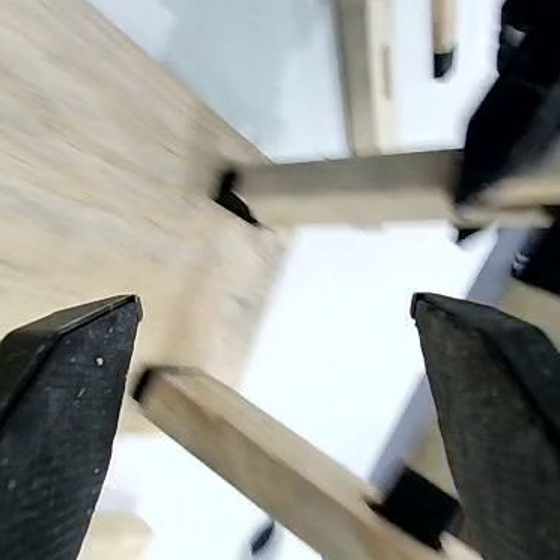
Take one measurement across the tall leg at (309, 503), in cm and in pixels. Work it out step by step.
True size ≈ 3.0 cm
Opposite edges: (291, 531), (337, 463)
Size in pixels = √((337 − 291)² + (531 − 463)²) = 82 px
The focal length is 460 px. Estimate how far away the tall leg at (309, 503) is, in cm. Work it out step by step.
Distance from the camera = focal length × true size ÷ size in pixels = 460 × 3.0 ÷ 82 = 16.8 cm
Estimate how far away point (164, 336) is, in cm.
19.9
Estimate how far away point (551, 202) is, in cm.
15.8
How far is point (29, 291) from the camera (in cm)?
15.0
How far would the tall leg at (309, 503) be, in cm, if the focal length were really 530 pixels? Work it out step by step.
Distance from the camera = focal length × true size ÷ size in pixels = 530 × 3.0 ÷ 82 = 19.4 cm
